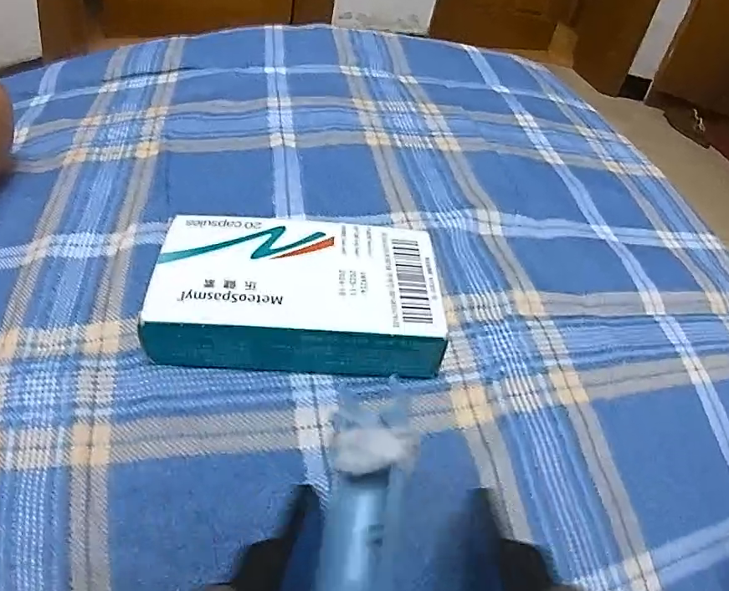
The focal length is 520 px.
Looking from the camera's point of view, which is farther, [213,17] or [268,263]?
[213,17]

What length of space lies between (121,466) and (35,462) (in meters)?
0.028

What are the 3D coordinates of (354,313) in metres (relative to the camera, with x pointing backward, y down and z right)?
(-0.145, 0.005, -0.003)

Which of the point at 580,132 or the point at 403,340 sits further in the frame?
the point at 580,132

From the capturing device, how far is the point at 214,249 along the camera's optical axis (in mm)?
155

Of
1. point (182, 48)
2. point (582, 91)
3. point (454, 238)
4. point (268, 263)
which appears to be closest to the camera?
point (268, 263)

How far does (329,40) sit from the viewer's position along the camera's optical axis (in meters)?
0.326

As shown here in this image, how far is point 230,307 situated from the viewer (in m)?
0.140

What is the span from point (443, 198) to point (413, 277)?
0.255ft

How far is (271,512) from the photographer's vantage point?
0.395 feet

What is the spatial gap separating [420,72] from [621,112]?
6.604 feet

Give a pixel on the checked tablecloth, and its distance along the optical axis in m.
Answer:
[72,469], 0.119 m

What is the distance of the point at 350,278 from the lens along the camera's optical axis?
0.154m

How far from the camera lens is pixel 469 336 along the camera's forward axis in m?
0.170

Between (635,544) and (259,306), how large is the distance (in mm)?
131

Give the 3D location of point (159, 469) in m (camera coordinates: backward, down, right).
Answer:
(-0.123, 0.044, -0.055)

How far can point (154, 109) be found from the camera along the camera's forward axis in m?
0.252

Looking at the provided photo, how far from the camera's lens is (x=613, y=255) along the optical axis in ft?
0.720

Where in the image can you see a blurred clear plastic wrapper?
(361,527)
